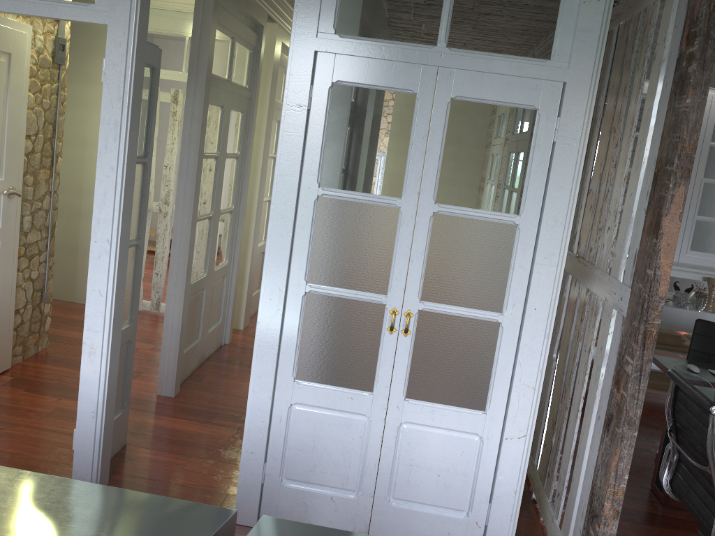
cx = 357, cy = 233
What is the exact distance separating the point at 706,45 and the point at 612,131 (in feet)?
3.06

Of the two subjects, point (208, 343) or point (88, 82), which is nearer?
point (208, 343)

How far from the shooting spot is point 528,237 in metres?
2.61

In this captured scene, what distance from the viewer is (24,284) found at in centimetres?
428

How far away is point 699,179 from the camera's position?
5.31m

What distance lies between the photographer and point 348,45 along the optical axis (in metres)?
2.57

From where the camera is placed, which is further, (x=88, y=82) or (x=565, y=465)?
(x=88, y=82)

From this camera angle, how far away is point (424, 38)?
101 inches

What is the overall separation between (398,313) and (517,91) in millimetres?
1058

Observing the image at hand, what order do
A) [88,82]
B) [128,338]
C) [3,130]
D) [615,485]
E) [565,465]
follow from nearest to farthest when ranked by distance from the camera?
1. [615,485]
2. [565,465]
3. [128,338]
4. [3,130]
5. [88,82]

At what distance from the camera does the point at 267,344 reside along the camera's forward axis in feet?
9.08

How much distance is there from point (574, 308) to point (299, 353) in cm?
150

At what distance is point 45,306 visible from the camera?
15.0 ft

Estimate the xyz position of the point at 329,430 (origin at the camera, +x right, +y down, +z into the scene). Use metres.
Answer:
(-0.13, 0.90, 2.81)

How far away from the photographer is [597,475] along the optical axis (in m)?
2.56

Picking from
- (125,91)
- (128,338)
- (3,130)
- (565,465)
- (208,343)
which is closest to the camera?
(125,91)

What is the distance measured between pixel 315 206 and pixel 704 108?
1.54 m

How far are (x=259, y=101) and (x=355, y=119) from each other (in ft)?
10.0

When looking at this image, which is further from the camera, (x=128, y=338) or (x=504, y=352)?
(x=128, y=338)

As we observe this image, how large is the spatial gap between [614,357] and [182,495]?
2.14 metres

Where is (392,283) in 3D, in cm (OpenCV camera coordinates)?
(15, 22, 269)

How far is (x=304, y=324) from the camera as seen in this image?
2767mm

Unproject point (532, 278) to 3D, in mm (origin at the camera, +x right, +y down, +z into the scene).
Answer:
(740, 189, 2616)
